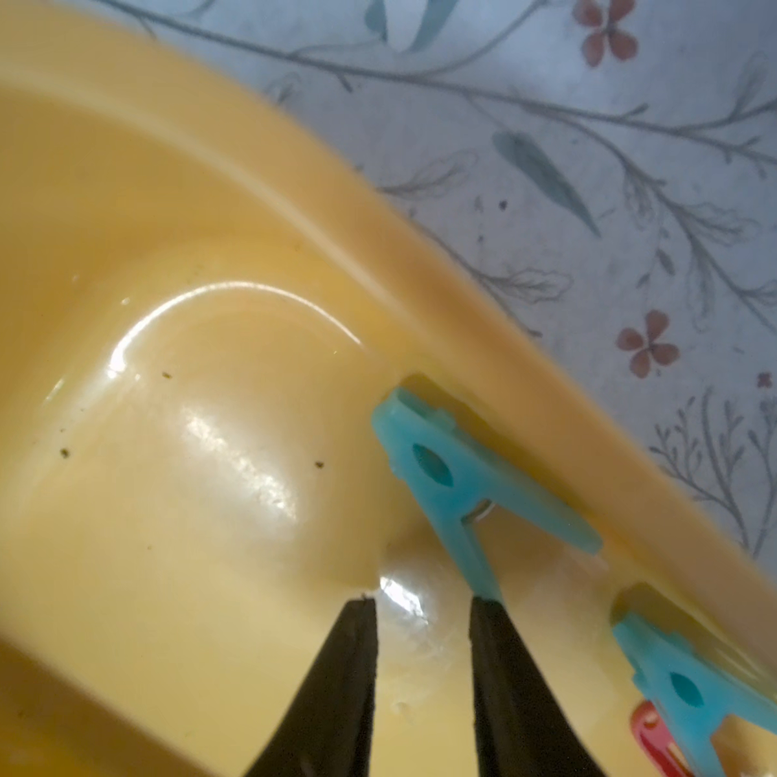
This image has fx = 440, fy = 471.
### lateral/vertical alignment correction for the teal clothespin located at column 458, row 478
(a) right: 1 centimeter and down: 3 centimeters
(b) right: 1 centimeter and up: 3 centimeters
b

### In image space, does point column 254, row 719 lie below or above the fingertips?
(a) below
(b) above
a

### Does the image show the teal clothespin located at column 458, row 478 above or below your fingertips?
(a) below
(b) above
b

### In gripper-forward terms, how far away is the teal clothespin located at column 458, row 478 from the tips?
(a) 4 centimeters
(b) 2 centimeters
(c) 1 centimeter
c

